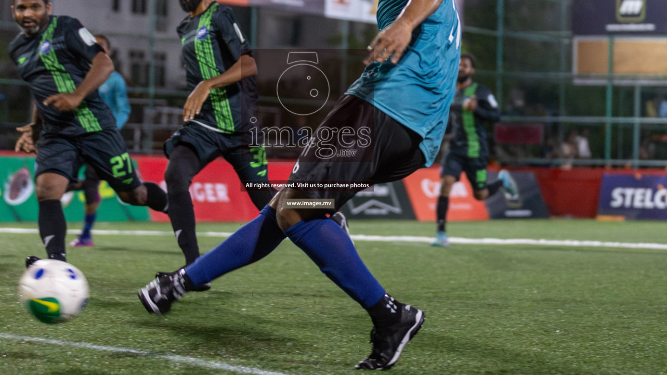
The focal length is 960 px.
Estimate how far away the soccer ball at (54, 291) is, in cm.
404.7
